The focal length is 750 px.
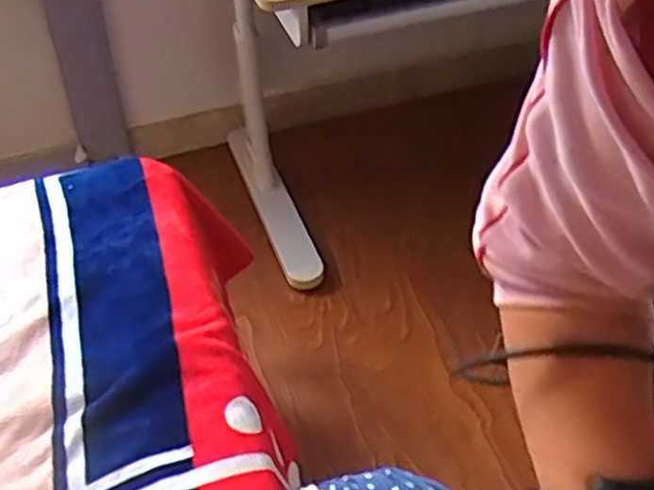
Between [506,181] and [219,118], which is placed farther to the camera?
[219,118]

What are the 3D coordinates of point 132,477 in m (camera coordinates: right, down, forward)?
(-0.192, 0.230, 0.747)

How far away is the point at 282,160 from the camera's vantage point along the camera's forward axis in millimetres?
2023

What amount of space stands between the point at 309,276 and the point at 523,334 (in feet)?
4.061

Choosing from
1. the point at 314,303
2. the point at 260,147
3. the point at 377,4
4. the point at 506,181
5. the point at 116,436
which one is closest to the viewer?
the point at 506,181

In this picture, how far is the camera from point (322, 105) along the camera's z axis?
203.7 centimetres

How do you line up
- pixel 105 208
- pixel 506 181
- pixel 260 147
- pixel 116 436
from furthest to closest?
pixel 260 147
pixel 105 208
pixel 116 436
pixel 506 181

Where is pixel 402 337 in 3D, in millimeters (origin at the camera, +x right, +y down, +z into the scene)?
(156, 191, 1572)

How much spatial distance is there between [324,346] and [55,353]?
76.9 cm

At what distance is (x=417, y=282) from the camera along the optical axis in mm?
1737

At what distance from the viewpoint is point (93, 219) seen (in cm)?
100.3

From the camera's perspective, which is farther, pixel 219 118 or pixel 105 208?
pixel 219 118

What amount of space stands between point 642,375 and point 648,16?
0.210 m

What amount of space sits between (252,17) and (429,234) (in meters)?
0.759

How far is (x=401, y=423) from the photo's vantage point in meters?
1.420

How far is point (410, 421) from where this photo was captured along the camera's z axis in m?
1.424

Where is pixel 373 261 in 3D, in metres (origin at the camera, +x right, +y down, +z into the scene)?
(0.110, 0.039, 1.805)

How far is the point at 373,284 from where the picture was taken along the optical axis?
1724 millimetres

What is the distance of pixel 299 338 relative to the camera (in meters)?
1.570

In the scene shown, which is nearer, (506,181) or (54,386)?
(506,181)

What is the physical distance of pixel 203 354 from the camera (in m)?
0.856

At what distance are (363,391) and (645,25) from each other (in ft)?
4.127

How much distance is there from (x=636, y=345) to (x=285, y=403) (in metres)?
1.083
